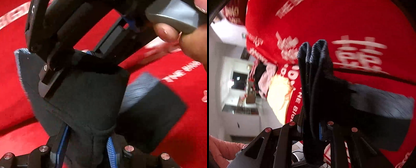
Determine whether point column 163, row 79 is located at a distance greater than 20 centimetres from the camera. Return a boolean. True
depth from camera for point column 132, row 81
[cm] No need to be exact. Just the number. 42
So how far away from us is point column 5, row 108 in this picture, in cm? No need to be exact. Just the number. 29
Distance between point column 21, row 101 and point column 187, row 87 please
[cm] No need to be exact. Just the number. 55
